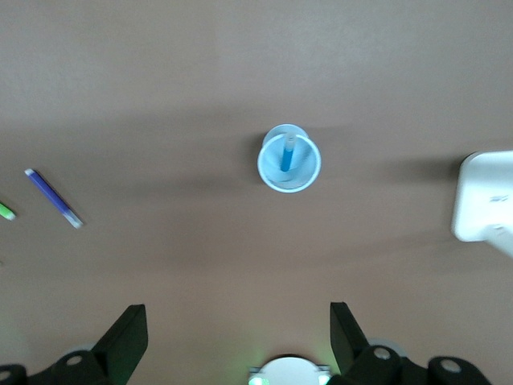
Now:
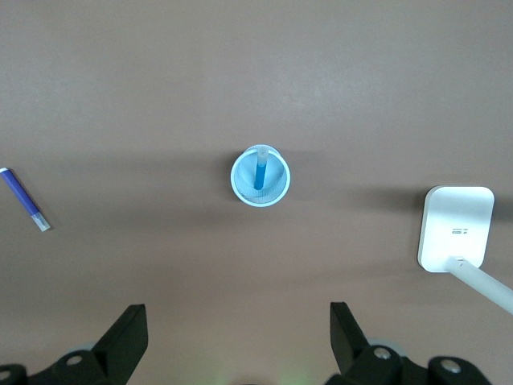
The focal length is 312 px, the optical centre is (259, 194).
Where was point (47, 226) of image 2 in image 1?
[79, 223]
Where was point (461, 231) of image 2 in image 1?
[501, 198]
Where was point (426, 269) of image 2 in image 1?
[461, 238]
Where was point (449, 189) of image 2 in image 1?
[488, 156]
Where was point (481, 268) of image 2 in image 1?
out of view
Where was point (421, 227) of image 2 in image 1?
[457, 196]
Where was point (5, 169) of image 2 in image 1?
[30, 171]
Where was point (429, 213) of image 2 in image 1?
[465, 182]
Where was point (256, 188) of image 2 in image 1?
[283, 170]
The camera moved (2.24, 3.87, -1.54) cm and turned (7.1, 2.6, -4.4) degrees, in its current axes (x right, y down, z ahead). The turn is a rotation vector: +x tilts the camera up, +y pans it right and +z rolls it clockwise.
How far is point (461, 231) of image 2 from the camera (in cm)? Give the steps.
Match in image 1: (501, 198)
Lens distortion: small
Corrected for the turn = (501, 198) rotated by (-7.1, -2.6, 4.4) degrees = (480, 254)
Disparity in y = 254 - 231 = 23 px
Pixels from centre = 254 - 194 = 60 px
Depth = (focal length * move down - pixels from centre * move ahead) / disparity = (312 * 3.87 - 60 * (-1.54)) / 23 = (1207.44 - (-92.4)) / 23 = 1299.84 / 23 = 56.5 cm
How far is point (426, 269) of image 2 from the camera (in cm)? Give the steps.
Match in image 1: (461, 238)
Lens distortion: small
Corrected for the turn = (461, 238) rotated by (-7.1, -2.6, 4.4) degrees = (441, 292)
Disparity in y = 292 - 269 = 23 px
Pixels from centre = 292 - 194 = 98 px
Depth = (focal length * move down - pixels from centre * move ahead) / disparity = (312 * 3.87 - 98 * (-1.54)) / 23 = (1207.44 - (-150.92)) / 23 = 1358.36 / 23 = 59.1 cm
